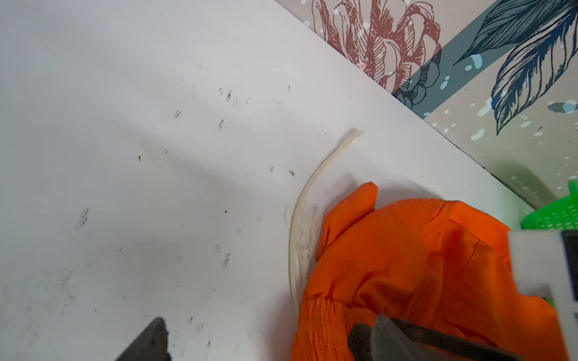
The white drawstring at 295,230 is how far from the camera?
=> 24.9 centimetres
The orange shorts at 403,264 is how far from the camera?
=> 24.4 centimetres
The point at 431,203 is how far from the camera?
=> 32.0 centimetres
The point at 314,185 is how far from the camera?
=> 28.8 centimetres
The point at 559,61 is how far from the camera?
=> 45.7 centimetres
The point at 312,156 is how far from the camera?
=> 30.3 centimetres
